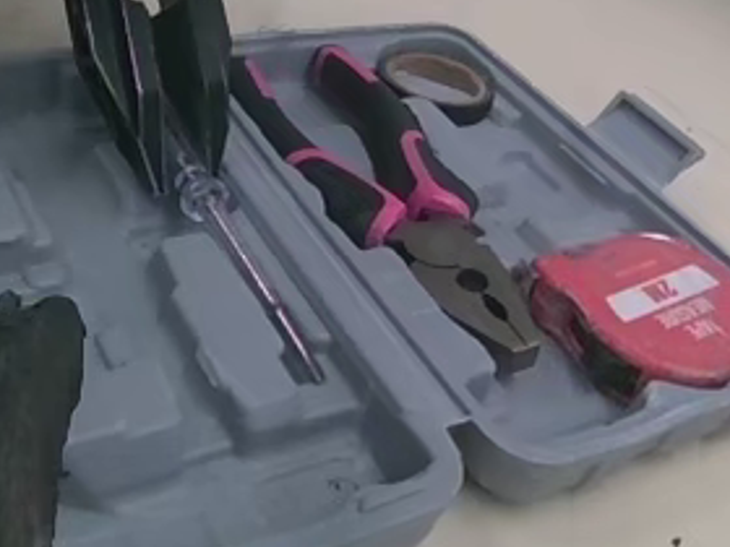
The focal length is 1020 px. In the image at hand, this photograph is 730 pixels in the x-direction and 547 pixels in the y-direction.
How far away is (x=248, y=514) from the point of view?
22.2 centimetres

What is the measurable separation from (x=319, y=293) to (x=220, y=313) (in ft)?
0.088

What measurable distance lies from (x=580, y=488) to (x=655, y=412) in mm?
28

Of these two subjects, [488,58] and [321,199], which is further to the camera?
[488,58]

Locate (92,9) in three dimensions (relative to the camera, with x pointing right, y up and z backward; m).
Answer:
(-0.074, 0.072, -0.278)

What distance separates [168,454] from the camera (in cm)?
22.6

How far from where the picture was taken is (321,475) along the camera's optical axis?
0.232m

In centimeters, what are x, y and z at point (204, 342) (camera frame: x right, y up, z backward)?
(-3.8, -1.6, -24.7)

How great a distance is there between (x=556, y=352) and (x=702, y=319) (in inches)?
1.64

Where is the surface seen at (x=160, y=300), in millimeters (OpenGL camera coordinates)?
(-51, -7, -260)

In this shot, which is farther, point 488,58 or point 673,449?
point 488,58

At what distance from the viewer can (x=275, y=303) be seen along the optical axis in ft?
0.867

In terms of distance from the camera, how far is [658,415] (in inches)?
10.30

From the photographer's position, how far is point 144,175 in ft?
0.946

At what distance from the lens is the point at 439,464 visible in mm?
230

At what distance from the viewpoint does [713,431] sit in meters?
0.280

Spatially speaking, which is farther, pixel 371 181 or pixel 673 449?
pixel 371 181

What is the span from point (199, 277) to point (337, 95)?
0.397 ft

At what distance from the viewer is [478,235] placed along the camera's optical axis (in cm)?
31.3

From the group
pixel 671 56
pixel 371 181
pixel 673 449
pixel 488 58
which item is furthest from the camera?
pixel 671 56

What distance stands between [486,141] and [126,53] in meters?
0.137

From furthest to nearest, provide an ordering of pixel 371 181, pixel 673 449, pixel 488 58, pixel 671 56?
pixel 671 56
pixel 488 58
pixel 371 181
pixel 673 449
